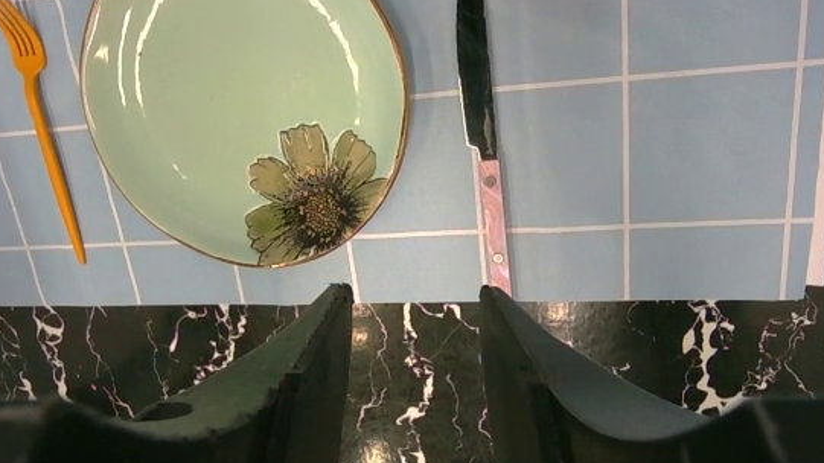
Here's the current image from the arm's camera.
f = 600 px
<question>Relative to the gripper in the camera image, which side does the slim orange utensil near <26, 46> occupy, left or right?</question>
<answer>left</answer>
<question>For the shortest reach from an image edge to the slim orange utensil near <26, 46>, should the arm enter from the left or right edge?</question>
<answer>left</answer>
